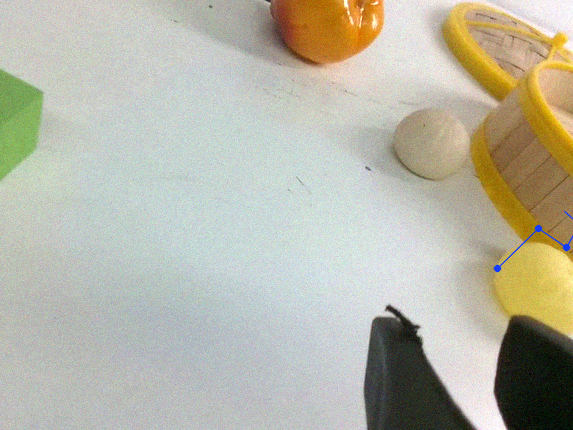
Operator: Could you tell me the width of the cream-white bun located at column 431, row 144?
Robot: 5.2 cm
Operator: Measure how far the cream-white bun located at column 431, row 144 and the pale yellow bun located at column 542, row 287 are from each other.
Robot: 11.3 cm
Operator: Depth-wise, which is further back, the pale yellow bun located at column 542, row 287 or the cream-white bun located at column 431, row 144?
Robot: The cream-white bun
